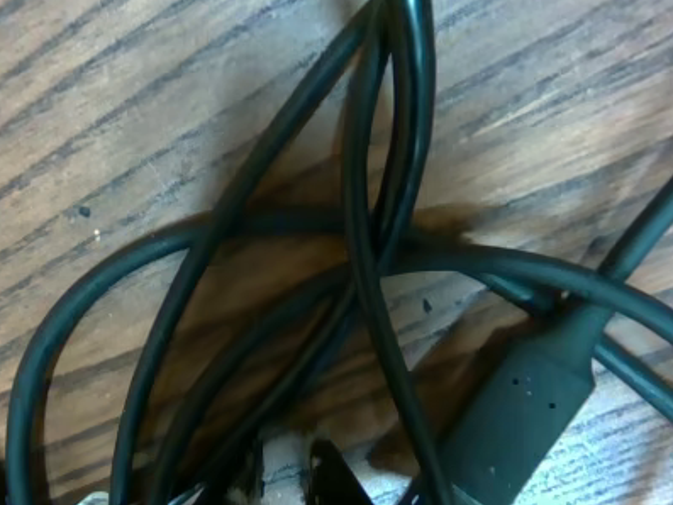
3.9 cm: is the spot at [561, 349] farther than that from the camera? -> yes
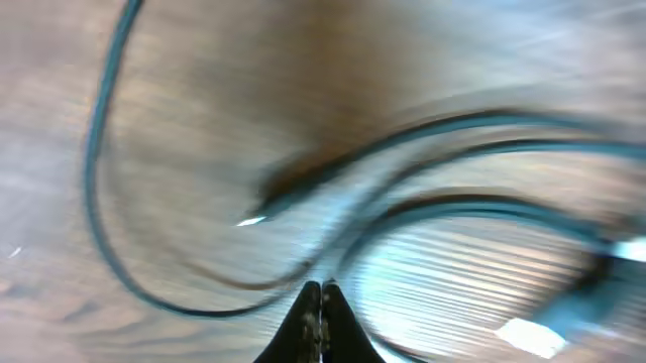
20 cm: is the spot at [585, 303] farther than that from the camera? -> no
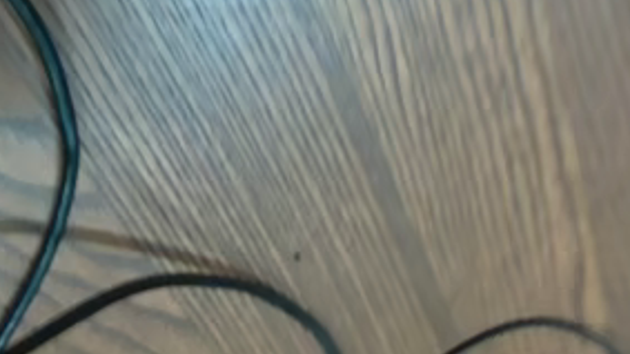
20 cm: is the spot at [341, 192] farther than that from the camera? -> yes
